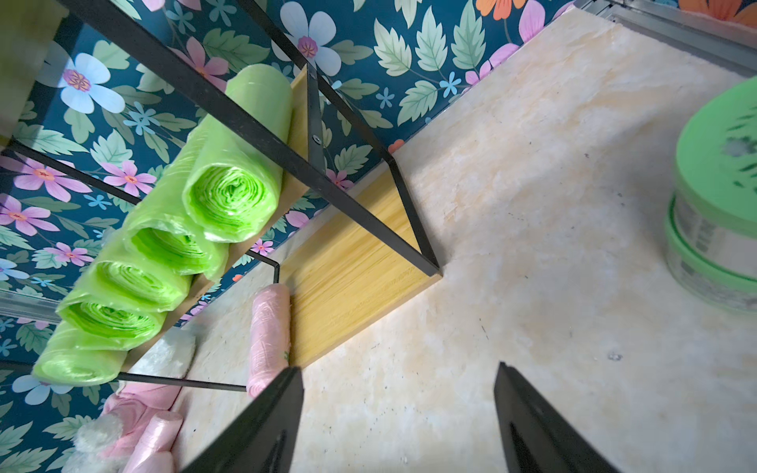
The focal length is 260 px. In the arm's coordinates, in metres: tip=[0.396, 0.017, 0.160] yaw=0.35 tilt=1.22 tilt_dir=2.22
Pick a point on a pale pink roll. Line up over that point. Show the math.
Pale pink roll: at (269, 350)
Where the gripper would land: (524, 416)
Error right in the image ~ -0.267 m
Error up in the image ~ 0.071 m
Image right, in the arm's axes = (cos(yaw), sin(yaw)) = (cos(0.35), sin(0.35)) = (0.939, 0.343)
Image up, in the arm's axes = (-sin(yaw), cos(yaw)) = (-0.343, 0.939)
Move = error right * image right + error up * image up = -0.267 * (0.939, 0.343) + 0.071 * (-0.343, 0.939) = (-0.275, -0.025) m
New position = tip + move = (0.396, 0.017) + (-0.275, -0.025) = (0.121, -0.008) m
Distance to move = sqrt((-0.275)**2 + (-0.025)**2) = 0.276 m
Already lined up (within 0.02 m)? 0.276 >= 0.02, so no
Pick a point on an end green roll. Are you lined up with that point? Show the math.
End green roll: at (232, 191)
Where the gripper would land: (524, 416)
Error right in the image ~ -0.076 m
Error up in the image ~ 0.093 m
Image right, in the arm's axes = (cos(yaw), sin(yaw)) = (cos(0.35), sin(0.35)) = (0.939, 0.343)
Image up, in the arm's axes = (-sin(yaw), cos(yaw)) = (-0.343, 0.939)
Move = error right * image right + error up * image up = -0.076 * (0.939, 0.343) + 0.093 * (-0.343, 0.939) = (-0.103, 0.061) m
New position = tip + move = (0.396, 0.017) + (-0.103, 0.061) = (0.293, 0.078) m
Distance to move = sqrt((-0.103)**2 + 0.061**2) = 0.120 m
Lined up (within 0.02 m)? 0.120 >= 0.02, so no
